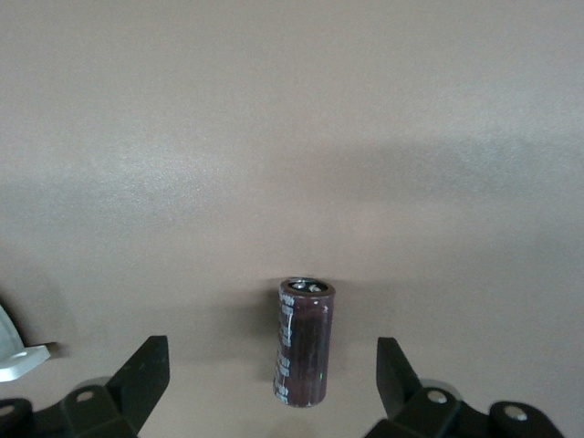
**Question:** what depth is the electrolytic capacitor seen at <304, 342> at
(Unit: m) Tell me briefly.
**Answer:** The depth is 0.177 m.

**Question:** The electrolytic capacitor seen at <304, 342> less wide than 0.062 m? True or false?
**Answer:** true

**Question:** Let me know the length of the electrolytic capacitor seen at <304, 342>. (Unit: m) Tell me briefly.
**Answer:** 0.067 m end to end.

